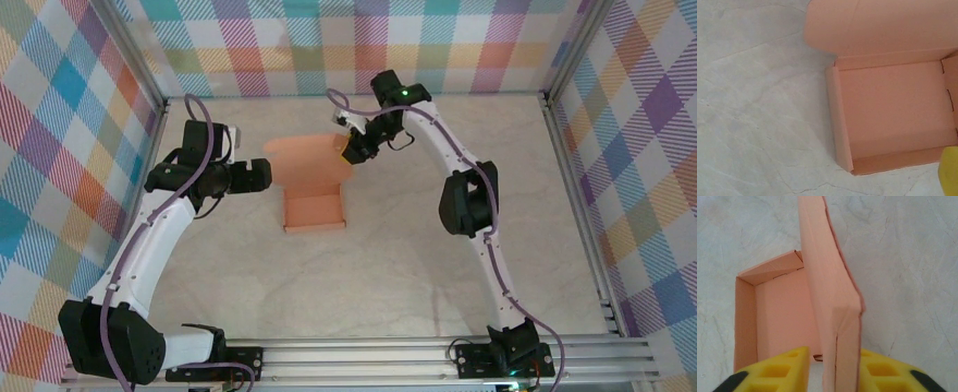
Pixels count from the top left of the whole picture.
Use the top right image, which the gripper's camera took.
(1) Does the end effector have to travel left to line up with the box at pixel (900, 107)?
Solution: no
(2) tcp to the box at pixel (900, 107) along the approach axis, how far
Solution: 187 mm
